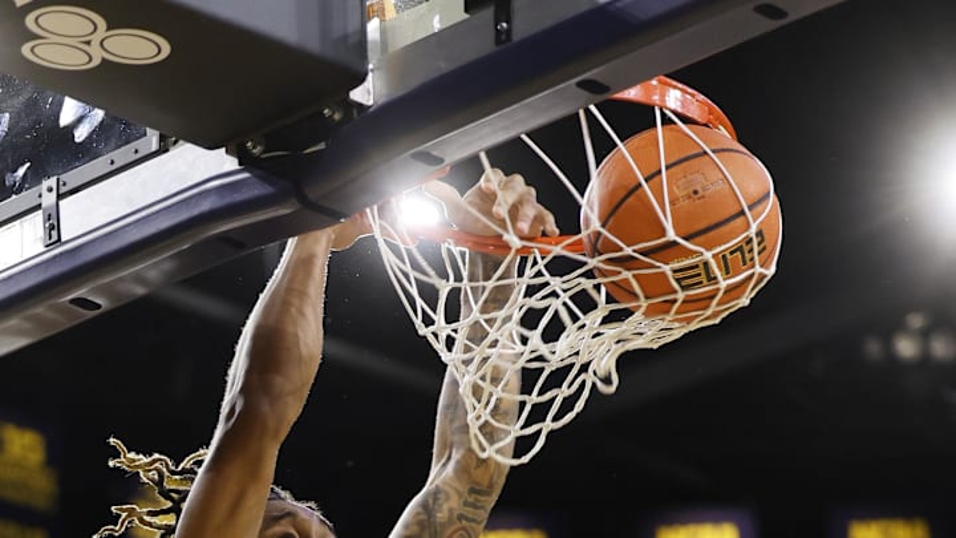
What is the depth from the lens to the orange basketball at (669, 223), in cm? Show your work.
Edges: (580, 223), (782, 223)
Actual size across the view ≈ 20.9 cm
Apparent size = 782 - 580 = 202 px
Focal length ≈ 3310 px
Depth = focal length * actual size / apparent size = 3310 * 20.9 / 202 = 342.5 cm
